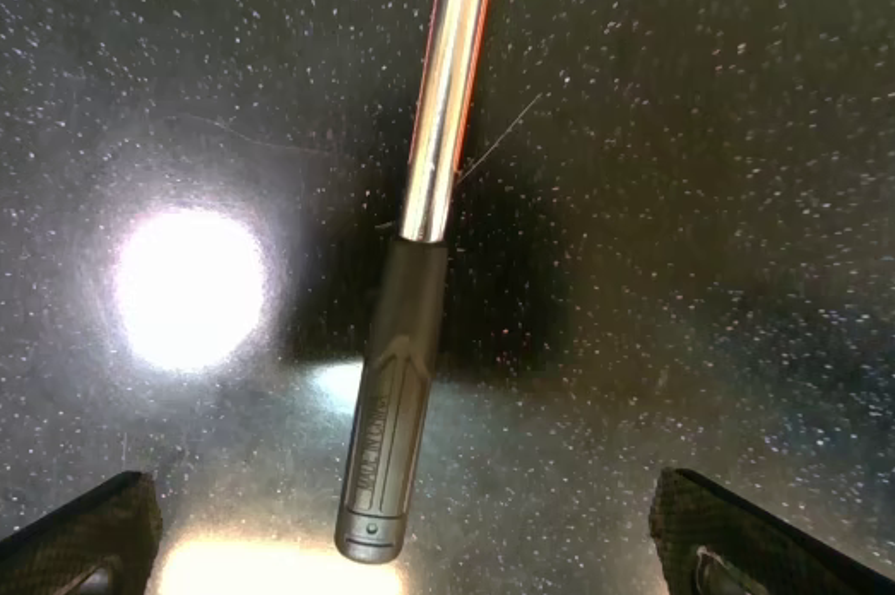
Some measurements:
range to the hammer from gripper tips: 39 millimetres
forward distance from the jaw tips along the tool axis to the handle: 23 millimetres
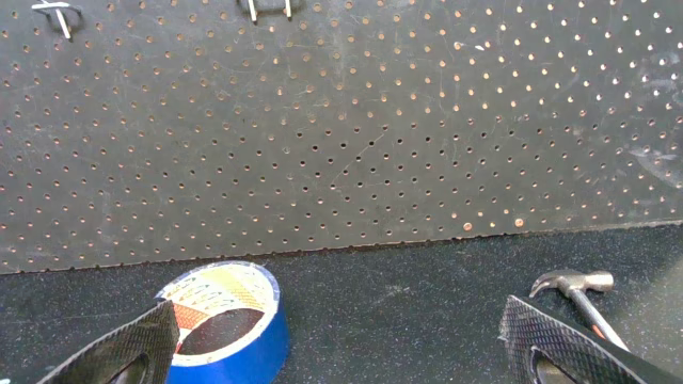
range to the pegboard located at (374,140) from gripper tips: 233 millimetres
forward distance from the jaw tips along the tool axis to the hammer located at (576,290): 134 millimetres
